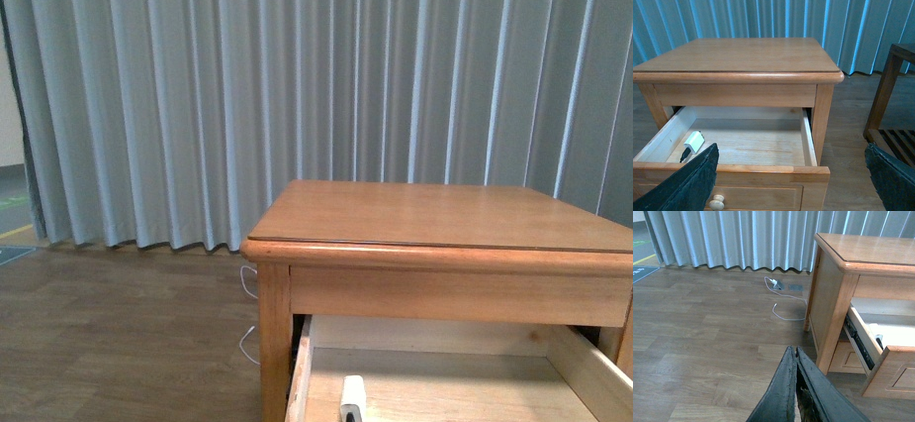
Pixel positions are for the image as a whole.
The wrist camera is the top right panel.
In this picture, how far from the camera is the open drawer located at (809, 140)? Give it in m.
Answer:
Maybe 0.380 meters.
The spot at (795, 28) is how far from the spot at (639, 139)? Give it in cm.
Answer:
I get 137.5 centimeters.
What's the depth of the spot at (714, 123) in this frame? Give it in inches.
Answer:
I'd say 21.7 inches.
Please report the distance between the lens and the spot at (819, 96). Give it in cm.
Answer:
40.5 centimeters.
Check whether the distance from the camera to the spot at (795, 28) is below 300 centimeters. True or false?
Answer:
True.
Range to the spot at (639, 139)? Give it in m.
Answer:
The camera is 0.924 meters from the spot at (639, 139).
